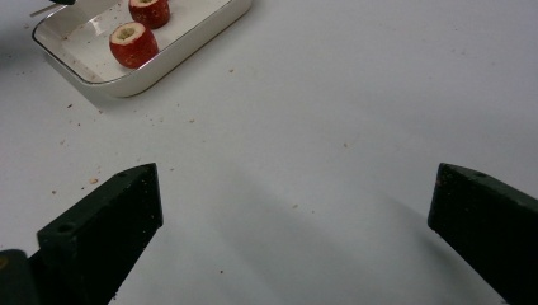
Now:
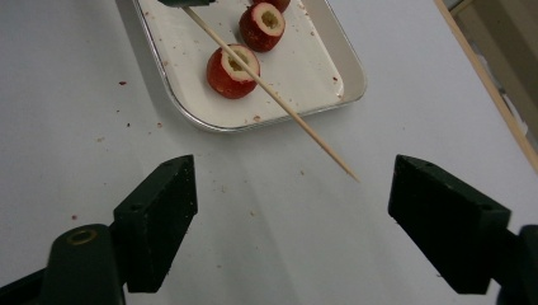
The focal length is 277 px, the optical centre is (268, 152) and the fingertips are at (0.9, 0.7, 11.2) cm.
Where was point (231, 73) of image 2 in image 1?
[121, 41]
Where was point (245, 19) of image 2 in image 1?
[130, 12]
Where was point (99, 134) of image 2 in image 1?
[60, 138]
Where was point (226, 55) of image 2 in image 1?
[115, 35]
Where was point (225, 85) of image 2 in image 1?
[125, 54]
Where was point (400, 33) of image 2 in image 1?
out of view
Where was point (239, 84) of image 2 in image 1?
[132, 45]
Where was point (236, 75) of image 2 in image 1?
[126, 40]
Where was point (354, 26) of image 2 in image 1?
out of view
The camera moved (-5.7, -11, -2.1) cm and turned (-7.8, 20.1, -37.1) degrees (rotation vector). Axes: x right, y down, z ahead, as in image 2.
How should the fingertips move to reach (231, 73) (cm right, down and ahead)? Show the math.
In image 1: (121, 41)
Lens distortion: small
With the camera's turn undone = (121, 41) rotated by (7.8, -20.1, 37.1) degrees = (108, -168)
Disparity in y = -168 - 73 = -241 px
Pixels from centre = -168 - 152 = -320 px
Depth = (focal length * move down - pixels from centre * move ahead) / disparity = (277 * (-11) - (-320) * (-2.1)) / (-241) = (-3047 - 672) / (-241) = -3719 / (-241) = 15.4 cm
Right of the camera = (x - centre x) * depth / focal length = (231 - 268) * 15.4 / 277 = -2.1 cm
Down from the camera = (y - centre y) * depth / focal length = (73 - 152) * 15.4 / 277 = -4.4 cm
Offset = (right, down, depth) - fingertips = (-2.1, -4.4, 15.4) - (0.9, 0.7, 11.2) = (-3.0, -5.1, 4.2) cm
Between the fingers? no
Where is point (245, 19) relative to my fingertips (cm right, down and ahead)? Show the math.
In image 1: (130, 12)
Lens distortion: small
With the camera's turn undone = (130, 12) rotated by (7.8, -20.1, 37.1) degrees = (143, -188)
Disparity in y = -188 - 19 = -207 px
Pixels from centre = -188 - 152 = -340 px
Depth = (focal length * move down - pixels from centre * move ahead) / disparity = (277 * (-11) - (-340) * (-2.1)) / (-207) = (-3047 - 714) / (-207) = -3761 / (-207) = 18.2 cm
Right of the camera = (x - centre x) * depth / focal length = (245 - 268) * 18.2 / 277 = -1.5 cm
Down from the camera = (y - centre y) * depth / focal length = (19 - 152) * 18.2 / 277 = -8.7 cm
Offset = (right, down, depth) - fingertips = (-1.5, -8.7, 18.2) - (0.9, 0.7, 11.2) = (-2.4, -9.4, 7.0) cm
Between the fingers? no
